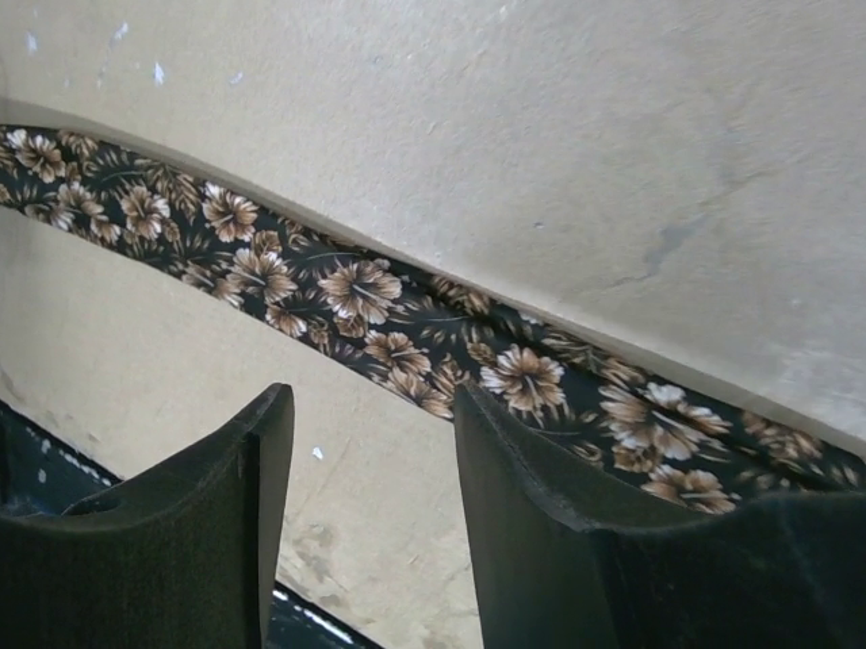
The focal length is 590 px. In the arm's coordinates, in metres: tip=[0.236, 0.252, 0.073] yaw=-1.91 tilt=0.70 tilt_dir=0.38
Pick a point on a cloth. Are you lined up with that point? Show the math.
Cloth: pixel (405, 325)
Going straight down, the gripper lands at: (450, 327)
Error right in the picture ≈ -0.015 m
Error up in the picture ≈ -0.001 m
Picture right, in the arm's axes = (cos(yaw), sin(yaw)) = (cos(-1.91), sin(-1.91)) = (-0.333, -0.943)
Picture up, in the arm's axes = (-sin(yaw), cos(yaw)) = (0.943, -0.333)
Move = error right * picture right + error up * picture up = -0.015 * (-0.333, -0.943) + (-0.001) * (0.943, -0.333) = (0.004, 0.014) m
Goal = tip + move = (0.236, 0.252) + (0.004, 0.014) = (0.240, 0.266) m
Length of the move = sqrt(0.004^2 + 0.014^2) = 0.015 m
Lined up (within 0.02 m)? 0.015 < 0.02, so yes
